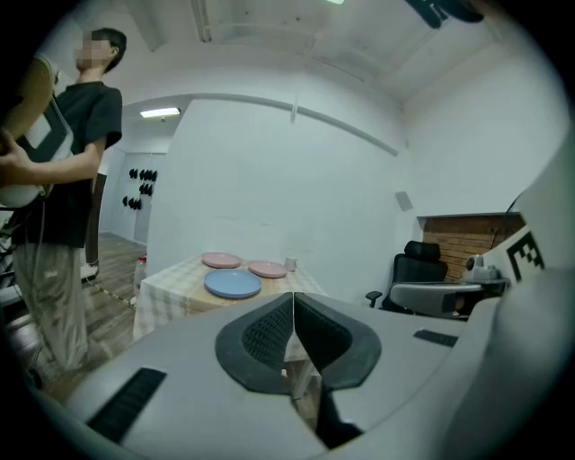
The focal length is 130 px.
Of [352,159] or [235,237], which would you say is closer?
[235,237]

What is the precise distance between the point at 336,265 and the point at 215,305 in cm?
99.4

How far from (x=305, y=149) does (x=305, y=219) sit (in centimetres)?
60.6

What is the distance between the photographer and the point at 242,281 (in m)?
0.58

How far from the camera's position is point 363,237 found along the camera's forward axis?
118.0 centimetres

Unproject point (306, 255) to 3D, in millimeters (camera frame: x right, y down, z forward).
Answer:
(135, 219, 1076)

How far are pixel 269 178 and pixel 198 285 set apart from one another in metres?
0.85

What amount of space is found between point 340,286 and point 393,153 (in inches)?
64.11

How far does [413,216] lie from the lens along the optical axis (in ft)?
4.36

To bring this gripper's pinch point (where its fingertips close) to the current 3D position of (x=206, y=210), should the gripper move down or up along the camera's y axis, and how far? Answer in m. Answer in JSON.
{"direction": "up", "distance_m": 0.189}

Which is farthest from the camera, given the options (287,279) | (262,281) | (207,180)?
(207,180)

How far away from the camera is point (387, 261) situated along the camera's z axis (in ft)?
4.11

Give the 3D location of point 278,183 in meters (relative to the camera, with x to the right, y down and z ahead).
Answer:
(-0.093, -0.350, 1.022)

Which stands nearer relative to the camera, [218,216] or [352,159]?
[218,216]

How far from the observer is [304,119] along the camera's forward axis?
3.461 feet

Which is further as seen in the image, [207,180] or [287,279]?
[207,180]

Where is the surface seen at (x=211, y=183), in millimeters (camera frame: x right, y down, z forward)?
(-601, -344, 927)

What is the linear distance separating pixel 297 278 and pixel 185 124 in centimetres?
158.7

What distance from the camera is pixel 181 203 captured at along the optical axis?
34.78 inches

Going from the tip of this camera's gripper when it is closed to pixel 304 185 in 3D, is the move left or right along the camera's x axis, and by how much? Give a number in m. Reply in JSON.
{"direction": "right", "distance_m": 0.105}

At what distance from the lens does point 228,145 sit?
938 millimetres

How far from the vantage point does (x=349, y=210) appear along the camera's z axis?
1144mm

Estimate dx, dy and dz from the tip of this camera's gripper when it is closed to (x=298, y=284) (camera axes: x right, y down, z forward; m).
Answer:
(0.040, 0.254, 0.603)

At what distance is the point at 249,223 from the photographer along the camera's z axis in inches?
38.91

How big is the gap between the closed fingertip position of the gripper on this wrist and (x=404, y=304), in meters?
0.15

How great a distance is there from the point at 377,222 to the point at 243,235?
1.25m

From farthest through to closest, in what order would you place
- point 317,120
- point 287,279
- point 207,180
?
point 317,120 → point 207,180 → point 287,279
